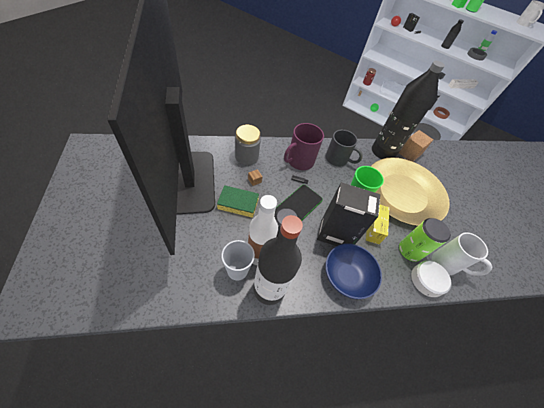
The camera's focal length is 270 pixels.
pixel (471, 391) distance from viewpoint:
49.3 inches
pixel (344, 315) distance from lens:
54.2 inches
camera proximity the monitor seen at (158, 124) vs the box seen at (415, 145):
the monitor
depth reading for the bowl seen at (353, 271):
26.9 inches
